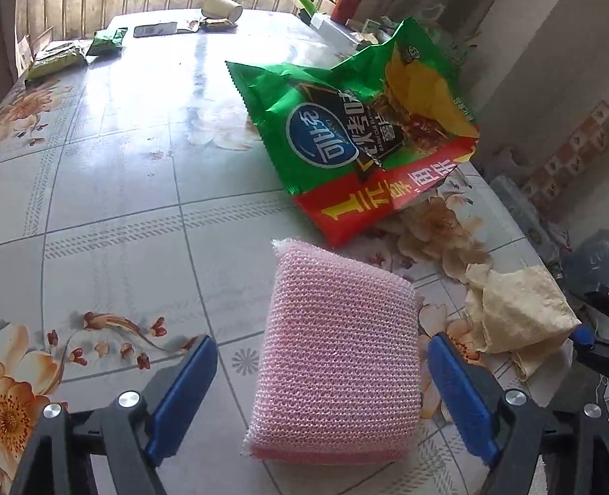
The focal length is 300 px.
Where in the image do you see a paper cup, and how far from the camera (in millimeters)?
[222, 8], 525 millimeters

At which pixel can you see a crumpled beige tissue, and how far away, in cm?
(519, 310), 18.5 cm

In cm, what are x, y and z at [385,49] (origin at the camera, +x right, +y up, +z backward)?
(7.2, 18.5, -23.1)

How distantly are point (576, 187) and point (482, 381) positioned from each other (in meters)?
1.75

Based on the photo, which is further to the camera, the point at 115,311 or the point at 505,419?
the point at 115,311

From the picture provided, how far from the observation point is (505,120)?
45.39 inches

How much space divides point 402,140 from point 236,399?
23.3 centimetres

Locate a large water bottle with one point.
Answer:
[602, 256]

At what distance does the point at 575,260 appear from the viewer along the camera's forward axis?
3.379 feet

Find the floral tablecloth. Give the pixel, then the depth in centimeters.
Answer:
[101,222], 16.5 centimeters

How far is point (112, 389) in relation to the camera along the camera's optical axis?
116 millimetres

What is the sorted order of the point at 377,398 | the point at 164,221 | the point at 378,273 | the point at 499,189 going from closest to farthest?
the point at 377,398, the point at 378,273, the point at 164,221, the point at 499,189

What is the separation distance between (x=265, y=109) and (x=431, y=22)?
1182 mm

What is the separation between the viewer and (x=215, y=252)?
177 mm

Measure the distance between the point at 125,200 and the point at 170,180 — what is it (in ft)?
0.12

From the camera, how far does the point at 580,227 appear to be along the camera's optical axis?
1102 mm

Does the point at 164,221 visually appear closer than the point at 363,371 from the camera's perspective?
No

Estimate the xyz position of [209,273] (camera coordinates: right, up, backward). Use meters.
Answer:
(-0.055, -0.015, -0.169)

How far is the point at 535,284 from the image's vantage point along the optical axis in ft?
0.69

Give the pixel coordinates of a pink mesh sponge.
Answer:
(339,364)

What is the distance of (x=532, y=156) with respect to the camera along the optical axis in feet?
4.32

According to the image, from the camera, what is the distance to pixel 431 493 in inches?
4.77
